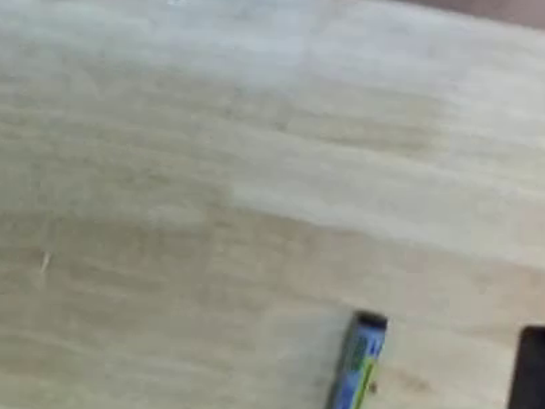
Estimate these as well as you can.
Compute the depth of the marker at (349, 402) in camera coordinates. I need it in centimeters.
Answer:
64 cm
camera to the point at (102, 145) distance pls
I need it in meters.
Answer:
0.59 m
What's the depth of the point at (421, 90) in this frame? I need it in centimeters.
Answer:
62 cm
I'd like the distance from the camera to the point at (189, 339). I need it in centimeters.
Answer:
63 cm
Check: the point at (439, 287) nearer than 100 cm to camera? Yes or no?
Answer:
yes
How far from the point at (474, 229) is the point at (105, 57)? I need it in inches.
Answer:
10 in
